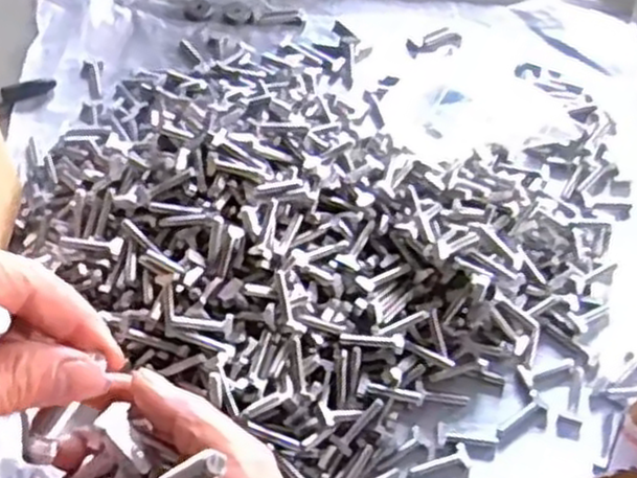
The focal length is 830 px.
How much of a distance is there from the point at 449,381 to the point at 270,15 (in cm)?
48.6

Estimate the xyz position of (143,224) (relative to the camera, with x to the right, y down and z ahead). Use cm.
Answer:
(-15.9, -1.3, 74.2)

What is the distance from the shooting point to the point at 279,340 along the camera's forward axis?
27.79 inches

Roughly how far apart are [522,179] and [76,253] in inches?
18.06

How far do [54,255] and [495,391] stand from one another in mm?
412

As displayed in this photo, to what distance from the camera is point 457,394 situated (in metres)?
0.737

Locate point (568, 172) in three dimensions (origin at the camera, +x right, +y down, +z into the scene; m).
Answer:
(0.261, -0.069, 0.895)

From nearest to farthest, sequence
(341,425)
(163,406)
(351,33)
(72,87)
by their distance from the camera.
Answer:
(163,406)
(341,425)
(72,87)
(351,33)

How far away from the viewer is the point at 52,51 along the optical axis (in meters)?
0.922

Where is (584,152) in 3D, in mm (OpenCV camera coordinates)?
(279, -90, 901)

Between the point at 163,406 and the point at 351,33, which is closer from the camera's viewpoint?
the point at 163,406

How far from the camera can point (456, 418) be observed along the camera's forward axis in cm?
73.5

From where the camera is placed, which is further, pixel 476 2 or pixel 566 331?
pixel 476 2

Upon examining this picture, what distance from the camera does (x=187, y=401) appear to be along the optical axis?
29.2cm

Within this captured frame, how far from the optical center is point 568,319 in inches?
31.10

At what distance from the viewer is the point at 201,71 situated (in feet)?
2.943

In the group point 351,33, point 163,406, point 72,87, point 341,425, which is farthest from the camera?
point 351,33

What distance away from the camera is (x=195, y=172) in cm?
74.3

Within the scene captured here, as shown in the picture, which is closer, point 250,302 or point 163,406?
point 163,406

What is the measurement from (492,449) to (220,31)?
544 mm

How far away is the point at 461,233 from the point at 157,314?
0.287 metres

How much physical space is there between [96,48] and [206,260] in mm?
349

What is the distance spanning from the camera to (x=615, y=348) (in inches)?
31.06
